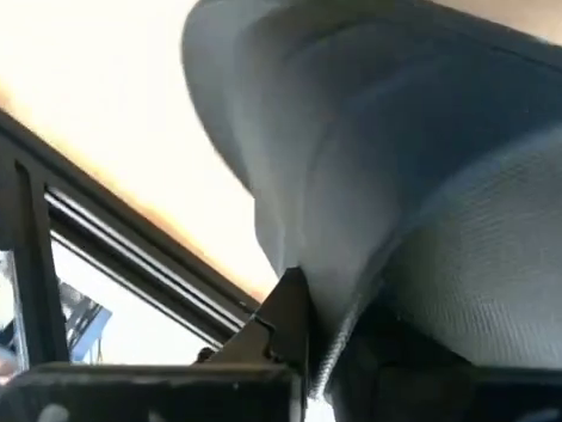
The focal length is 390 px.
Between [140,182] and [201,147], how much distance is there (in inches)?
2.21

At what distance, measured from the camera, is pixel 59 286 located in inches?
7.98

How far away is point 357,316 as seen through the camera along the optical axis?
72 mm

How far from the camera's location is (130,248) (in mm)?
250

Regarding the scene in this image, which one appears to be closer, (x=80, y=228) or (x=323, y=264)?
(x=323, y=264)

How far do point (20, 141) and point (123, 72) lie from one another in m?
0.087

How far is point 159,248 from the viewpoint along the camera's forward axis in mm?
259

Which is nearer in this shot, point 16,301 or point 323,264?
point 323,264

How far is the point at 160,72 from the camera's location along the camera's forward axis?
0.177 m

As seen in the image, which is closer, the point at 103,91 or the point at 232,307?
the point at 103,91

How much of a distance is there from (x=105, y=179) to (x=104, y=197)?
0.012m

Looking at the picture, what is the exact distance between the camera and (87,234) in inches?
10.01

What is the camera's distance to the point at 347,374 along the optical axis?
0.214 ft

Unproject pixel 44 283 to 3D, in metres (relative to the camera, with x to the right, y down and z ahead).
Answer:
(-0.125, 0.039, 0.197)

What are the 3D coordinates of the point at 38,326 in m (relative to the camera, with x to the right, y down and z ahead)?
(-0.123, 0.059, 0.189)

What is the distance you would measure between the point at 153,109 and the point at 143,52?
0.030 metres

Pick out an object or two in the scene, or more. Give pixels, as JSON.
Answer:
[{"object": "grey-black sandal", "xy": [452, 201]}]

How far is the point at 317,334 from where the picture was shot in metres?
0.080
